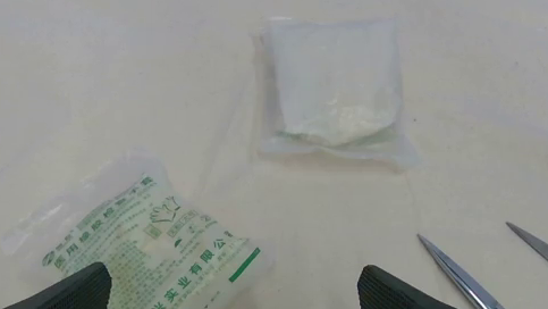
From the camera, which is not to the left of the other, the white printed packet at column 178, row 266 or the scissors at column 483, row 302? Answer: the scissors
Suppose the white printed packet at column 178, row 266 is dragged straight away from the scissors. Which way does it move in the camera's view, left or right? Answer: left
